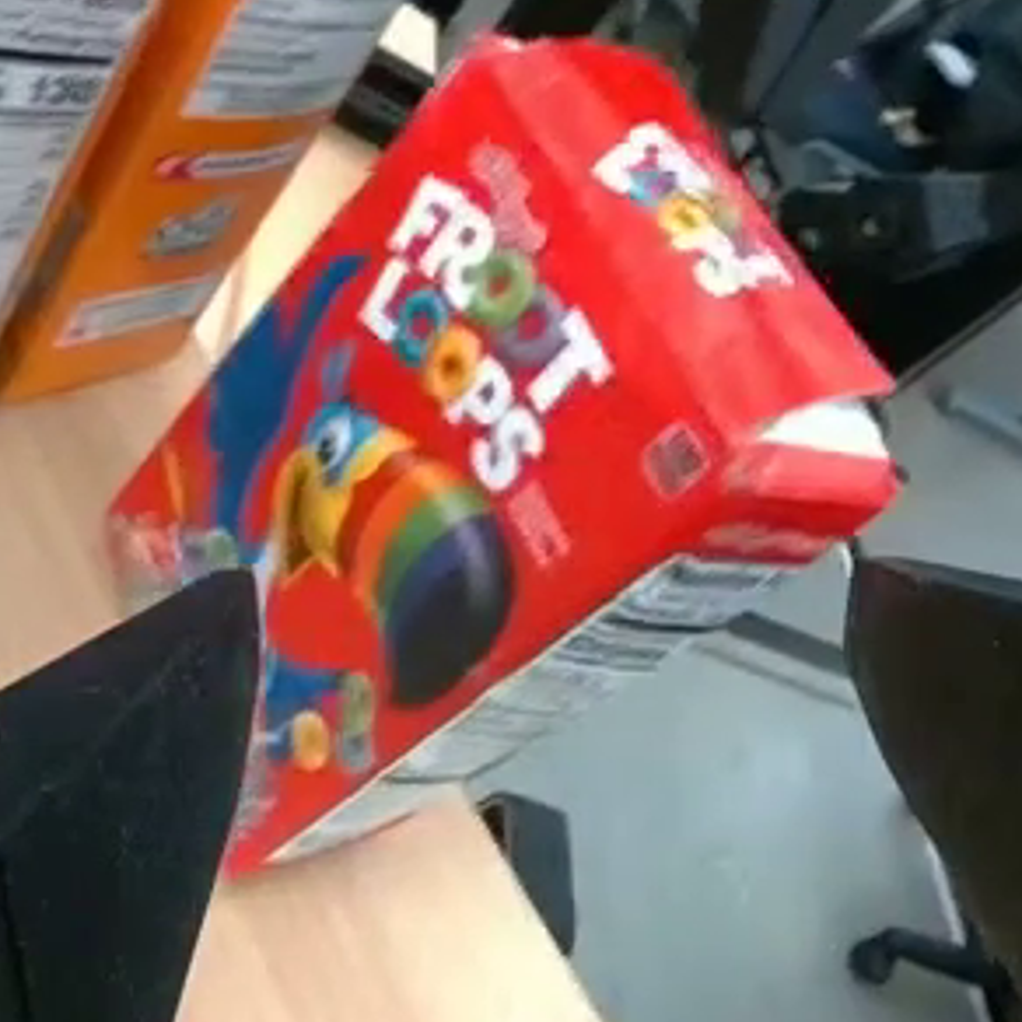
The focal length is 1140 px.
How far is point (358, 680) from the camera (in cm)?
16.7
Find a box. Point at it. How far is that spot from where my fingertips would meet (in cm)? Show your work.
Where the fingertips would meet: pixel (548, 619), depth ~ 11.0 cm
Box: pixel (523, 446), depth ~ 14.8 cm
Forward = object depth - fingertip depth = 14.8 - 11.0 = 3.8 cm
Right of the fingertips ~ 0.0 cm
Down from the fingertips ~ -1.6 cm
Distance = sqrt(forward**2 + right**2 + down**2) = sqrt(3.8**2 + 0.0**2 + (-1.6)**2) = 4.1 cm
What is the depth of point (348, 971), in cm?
20.1
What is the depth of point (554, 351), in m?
0.145
